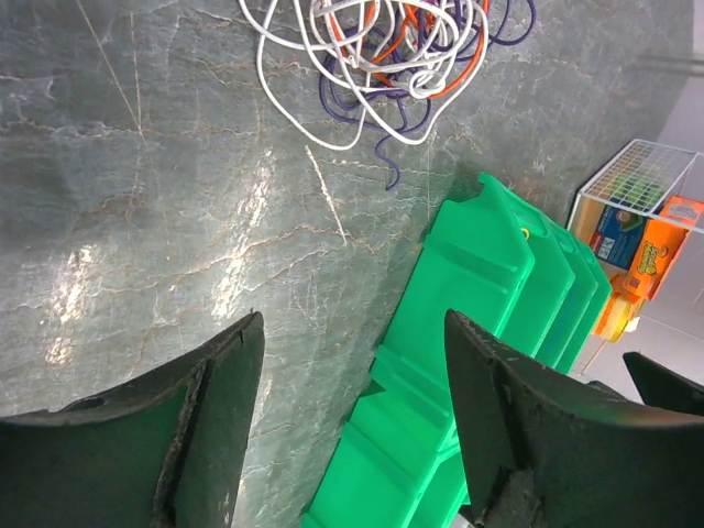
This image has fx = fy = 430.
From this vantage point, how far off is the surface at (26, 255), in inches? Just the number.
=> 5.5
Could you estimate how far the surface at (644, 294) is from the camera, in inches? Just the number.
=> 22.3
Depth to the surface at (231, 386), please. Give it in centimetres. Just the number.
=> 11.1
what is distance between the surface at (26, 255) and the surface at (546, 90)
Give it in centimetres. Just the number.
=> 37.1
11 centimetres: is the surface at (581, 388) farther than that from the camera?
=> no
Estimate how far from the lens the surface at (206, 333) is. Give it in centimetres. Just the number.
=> 20.5
